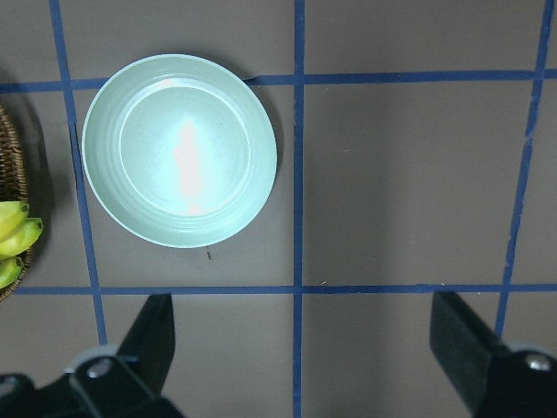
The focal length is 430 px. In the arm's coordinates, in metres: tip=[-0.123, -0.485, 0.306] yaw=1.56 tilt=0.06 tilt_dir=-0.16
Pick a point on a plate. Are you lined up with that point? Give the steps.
Plate: at (181, 155)
Where the gripper would land: (290, 156)
Offset right in the picture: about -0.115 m
Offset up in the picture: about 0.003 m
Picture right, in the arm's axes = (cos(yaw), sin(yaw)) = (cos(1.56), sin(1.56)) = (0.011, 1.000)
Picture up, in the arm's axes = (-sin(yaw), cos(yaw)) = (-1.000, 0.011)
Move = offset right * picture right + offset up * picture up = -0.115 * (0.011, 1.000) + 0.003 * (-1.000, 0.011) = (-0.004, -0.115) m
Goal = tip + move = (-0.123, -0.485) + (-0.004, -0.115) = (-0.127, -0.600) m
Distance to move = sqrt((-0.004)^2 + (-0.115)^2) = 0.115 m
Lined up (within 0.02 m)? 0.115 >= 0.02, so no
